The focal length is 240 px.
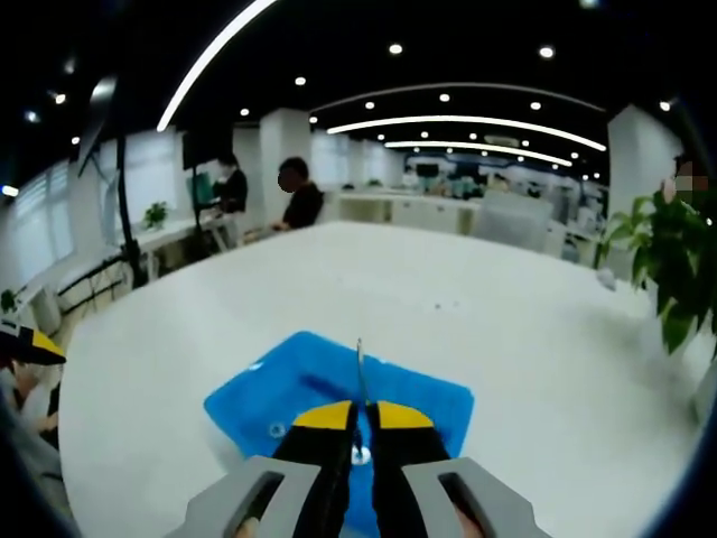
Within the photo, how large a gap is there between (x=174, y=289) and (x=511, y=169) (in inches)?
221.13

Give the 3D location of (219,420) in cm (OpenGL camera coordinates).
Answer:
(-10.4, -9.8, -12.8)

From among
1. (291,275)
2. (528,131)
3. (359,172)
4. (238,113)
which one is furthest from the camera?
(359,172)

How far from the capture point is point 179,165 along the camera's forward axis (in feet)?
8.839

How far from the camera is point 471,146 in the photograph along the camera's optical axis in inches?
164.17

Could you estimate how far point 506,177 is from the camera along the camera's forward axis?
4004mm

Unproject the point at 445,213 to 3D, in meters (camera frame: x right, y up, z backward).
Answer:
(0.856, 0.751, -2.256)

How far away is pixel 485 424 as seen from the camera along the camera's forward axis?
0.551ft

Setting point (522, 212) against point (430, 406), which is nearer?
point (430, 406)

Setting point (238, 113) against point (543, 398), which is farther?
point (238, 113)

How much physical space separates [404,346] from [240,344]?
0.704 feet

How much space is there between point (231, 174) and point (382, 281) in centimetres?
230.0

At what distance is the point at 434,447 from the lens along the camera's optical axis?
0.204ft

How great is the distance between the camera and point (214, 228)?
181.1 cm

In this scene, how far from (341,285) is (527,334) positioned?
1.094 feet

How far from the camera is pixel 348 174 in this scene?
5323 millimetres

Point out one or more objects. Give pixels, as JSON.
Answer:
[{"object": "tweezers", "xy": [361, 363]}]

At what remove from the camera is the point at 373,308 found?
0.365 meters
